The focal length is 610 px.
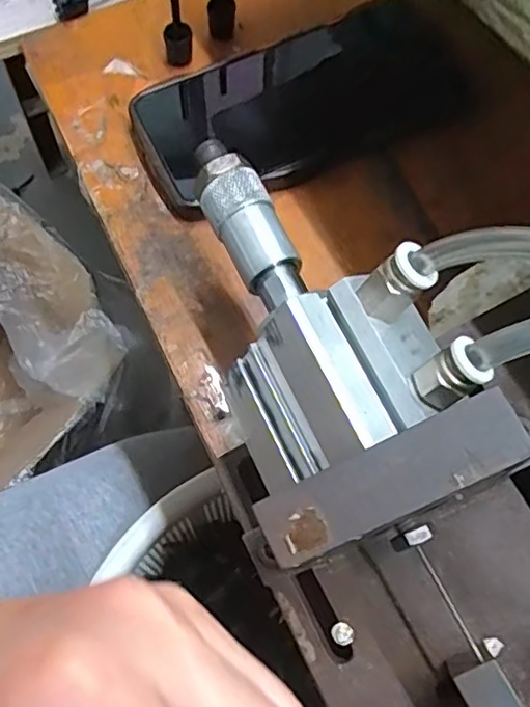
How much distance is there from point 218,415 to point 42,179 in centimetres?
109.7

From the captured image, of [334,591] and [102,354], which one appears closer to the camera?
[334,591]

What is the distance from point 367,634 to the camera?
0.21 meters

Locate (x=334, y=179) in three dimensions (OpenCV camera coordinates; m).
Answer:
(0.034, -0.087, 0.331)

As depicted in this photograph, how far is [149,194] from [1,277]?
393 mm

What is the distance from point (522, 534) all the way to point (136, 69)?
0.30 m

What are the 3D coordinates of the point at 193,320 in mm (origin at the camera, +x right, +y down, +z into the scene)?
(-35, -14, 290)

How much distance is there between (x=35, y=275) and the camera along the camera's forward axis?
2.070 ft

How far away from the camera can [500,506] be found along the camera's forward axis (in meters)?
0.22

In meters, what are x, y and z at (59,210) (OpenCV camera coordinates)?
(-0.390, -0.264, 1.160)

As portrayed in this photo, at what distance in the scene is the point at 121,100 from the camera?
0.34 m

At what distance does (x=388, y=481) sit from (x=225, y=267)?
0.547ft

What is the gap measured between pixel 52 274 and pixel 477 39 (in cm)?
42.8

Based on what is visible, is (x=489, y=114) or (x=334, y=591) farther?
(x=489, y=114)

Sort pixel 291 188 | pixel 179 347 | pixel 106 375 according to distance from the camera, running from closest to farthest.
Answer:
1. pixel 179 347
2. pixel 291 188
3. pixel 106 375

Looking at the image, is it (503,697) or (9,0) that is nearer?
(503,697)

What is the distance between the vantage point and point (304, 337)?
183 millimetres

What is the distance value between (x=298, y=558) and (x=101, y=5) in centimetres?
34.3

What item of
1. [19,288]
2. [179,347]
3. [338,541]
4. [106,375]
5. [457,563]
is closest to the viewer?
[338,541]

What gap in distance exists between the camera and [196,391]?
0.27m

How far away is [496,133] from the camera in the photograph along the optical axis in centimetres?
37.8

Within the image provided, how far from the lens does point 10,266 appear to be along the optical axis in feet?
2.09

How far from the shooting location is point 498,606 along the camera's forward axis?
206mm
